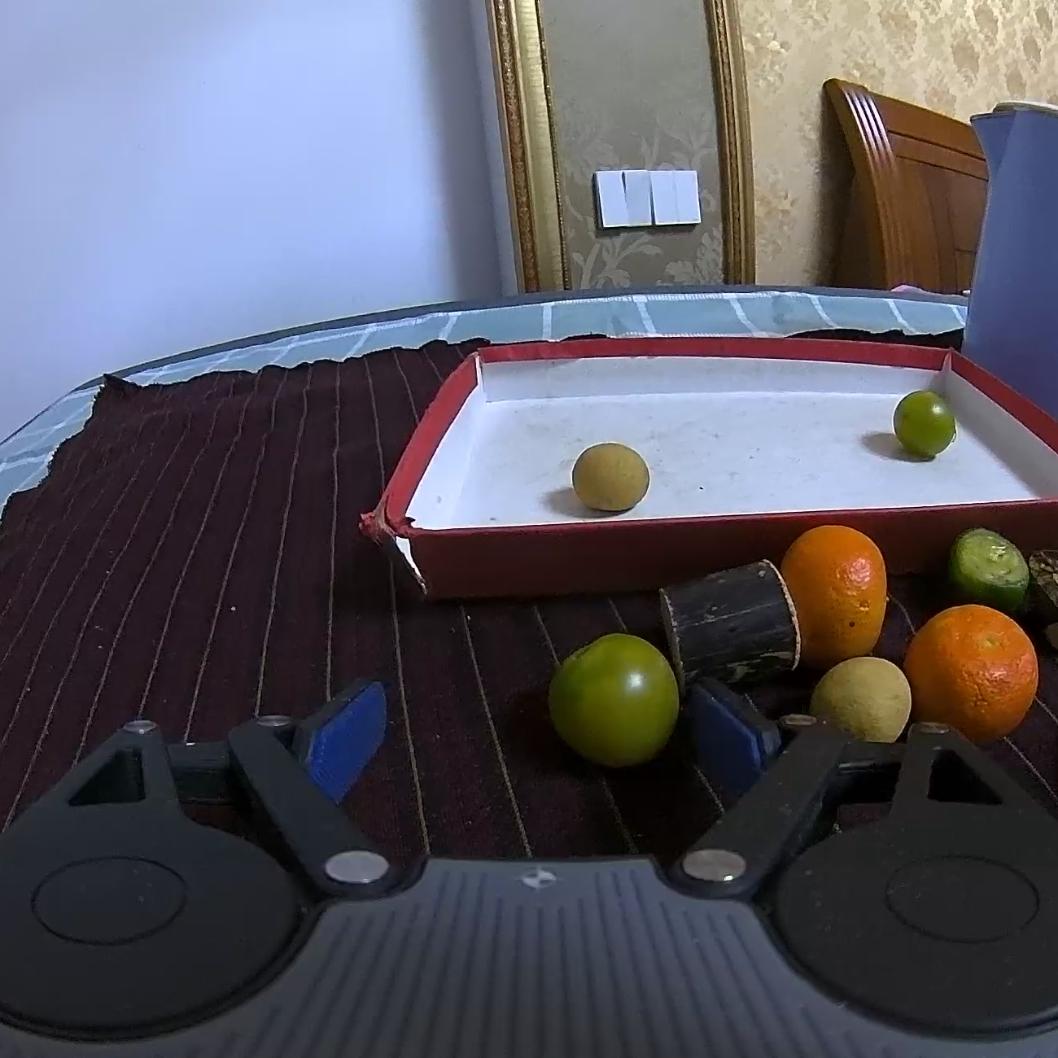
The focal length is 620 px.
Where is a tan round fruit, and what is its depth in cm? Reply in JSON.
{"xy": [610, 489], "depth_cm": 24.0}
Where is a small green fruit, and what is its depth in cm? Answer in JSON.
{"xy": [924, 424], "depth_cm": 25.4}
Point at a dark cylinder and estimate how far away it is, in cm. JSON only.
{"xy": [731, 636], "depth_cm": 15.7}
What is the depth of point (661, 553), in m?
0.19
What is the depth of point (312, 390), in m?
0.42
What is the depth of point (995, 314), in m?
0.33
